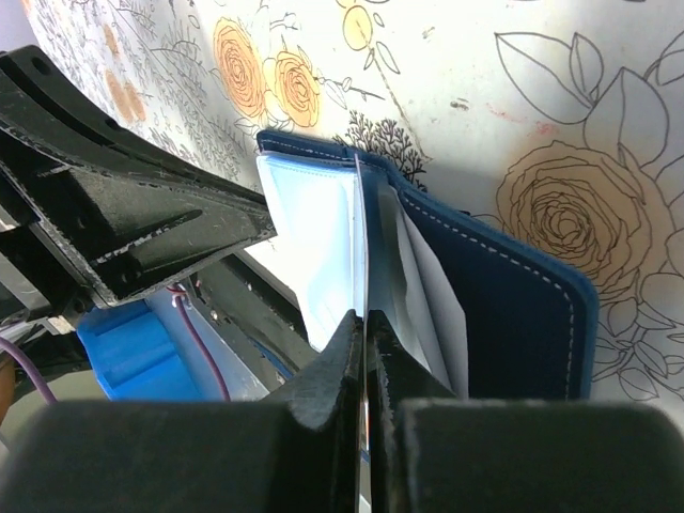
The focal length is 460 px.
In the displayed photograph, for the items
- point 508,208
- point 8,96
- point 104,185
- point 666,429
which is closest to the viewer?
point 666,429

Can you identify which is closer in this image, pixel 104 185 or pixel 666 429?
pixel 666 429

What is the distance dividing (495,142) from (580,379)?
60 millimetres

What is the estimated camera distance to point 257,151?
0.211 m

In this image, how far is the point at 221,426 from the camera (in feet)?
0.109

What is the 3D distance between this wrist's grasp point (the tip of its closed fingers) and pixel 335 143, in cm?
6.1

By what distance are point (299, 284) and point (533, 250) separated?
0.375ft

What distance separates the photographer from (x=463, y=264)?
120 mm

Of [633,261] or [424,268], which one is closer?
[633,261]

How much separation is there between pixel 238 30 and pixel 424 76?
0.095m

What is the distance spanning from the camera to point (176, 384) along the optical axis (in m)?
0.752

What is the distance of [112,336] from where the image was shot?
77.1 cm

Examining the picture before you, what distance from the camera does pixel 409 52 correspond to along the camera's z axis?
4.60 inches

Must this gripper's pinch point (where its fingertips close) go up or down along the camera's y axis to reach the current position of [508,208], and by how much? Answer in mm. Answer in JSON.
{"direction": "up", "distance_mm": 32}

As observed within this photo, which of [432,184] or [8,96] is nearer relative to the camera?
[432,184]

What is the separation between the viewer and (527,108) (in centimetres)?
9.8

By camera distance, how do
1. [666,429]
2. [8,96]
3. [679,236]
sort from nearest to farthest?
[666,429] → [679,236] → [8,96]

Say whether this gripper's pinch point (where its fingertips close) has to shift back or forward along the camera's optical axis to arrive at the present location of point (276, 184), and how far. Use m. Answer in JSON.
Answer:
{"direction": "forward", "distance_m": 0.026}

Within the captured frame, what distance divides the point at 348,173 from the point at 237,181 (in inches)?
4.68

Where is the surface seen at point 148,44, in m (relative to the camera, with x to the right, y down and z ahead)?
(-0.107, -0.117, 0.261)

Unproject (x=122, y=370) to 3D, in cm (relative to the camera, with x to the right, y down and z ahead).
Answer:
(-32.6, 17.0, 70.3)

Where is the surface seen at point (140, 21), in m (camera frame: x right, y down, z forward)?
(-0.108, -0.126, 0.254)

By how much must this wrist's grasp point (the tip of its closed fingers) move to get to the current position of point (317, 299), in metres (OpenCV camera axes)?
(-0.018, -0.002, 0.047)

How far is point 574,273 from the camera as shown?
0.103 m

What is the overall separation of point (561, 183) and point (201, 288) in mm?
358

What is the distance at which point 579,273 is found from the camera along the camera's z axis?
10.3cm

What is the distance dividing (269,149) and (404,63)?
8.6 cm
